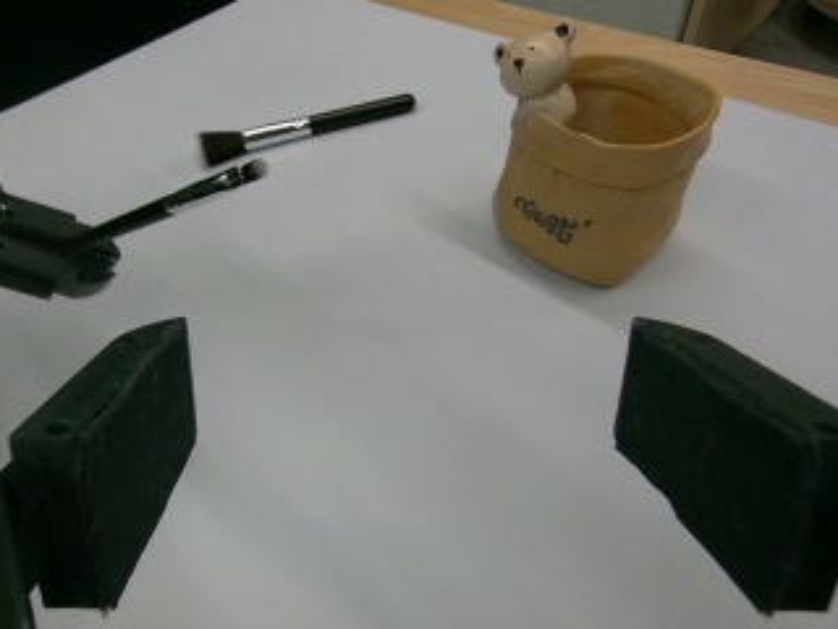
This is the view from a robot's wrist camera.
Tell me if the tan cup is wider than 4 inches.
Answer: no
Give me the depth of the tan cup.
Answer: approx. 8.7 inches
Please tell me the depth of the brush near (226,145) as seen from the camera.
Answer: approx. 14.7 inches
